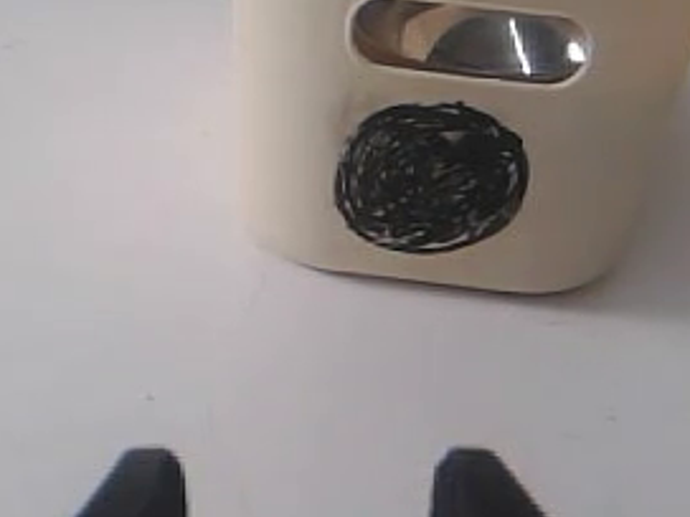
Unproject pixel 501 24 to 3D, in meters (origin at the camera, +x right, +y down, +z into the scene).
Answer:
(0.053, -0.080, 0.426)

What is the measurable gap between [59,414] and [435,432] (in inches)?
4.72

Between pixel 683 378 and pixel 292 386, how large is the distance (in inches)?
5.49

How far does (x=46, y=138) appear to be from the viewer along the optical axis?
54.6 cm

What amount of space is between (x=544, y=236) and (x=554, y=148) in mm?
39

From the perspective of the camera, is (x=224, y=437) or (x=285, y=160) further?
(x=285, y=160)

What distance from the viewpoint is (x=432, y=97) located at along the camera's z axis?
1.373ft

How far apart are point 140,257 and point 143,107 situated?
12.8cm

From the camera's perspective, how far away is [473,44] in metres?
0.425

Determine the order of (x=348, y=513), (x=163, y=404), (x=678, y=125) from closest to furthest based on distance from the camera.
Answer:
(x=348, y=513) < (x=163, y=404) < (x=678, y=125)

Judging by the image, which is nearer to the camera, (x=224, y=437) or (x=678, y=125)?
(x=224, y=437)

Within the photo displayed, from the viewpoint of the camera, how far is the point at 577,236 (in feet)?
1.508

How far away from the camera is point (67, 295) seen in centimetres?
44.8

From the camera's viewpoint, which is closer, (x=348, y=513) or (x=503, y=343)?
(x=348, y=513)

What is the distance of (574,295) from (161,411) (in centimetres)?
17.4

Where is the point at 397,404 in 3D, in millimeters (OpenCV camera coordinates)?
(17, 48, 417)

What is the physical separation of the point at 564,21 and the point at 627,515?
0.509 feet

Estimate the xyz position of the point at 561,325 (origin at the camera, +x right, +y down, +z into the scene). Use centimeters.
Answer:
(8.0, 2.5, 46.7)

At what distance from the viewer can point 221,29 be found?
670 millimetres

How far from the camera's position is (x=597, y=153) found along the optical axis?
436 millimetres

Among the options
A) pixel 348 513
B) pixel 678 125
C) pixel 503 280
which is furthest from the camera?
pixel 678 125

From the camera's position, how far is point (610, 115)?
42.6cm

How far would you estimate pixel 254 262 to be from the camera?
47.9 centimetres
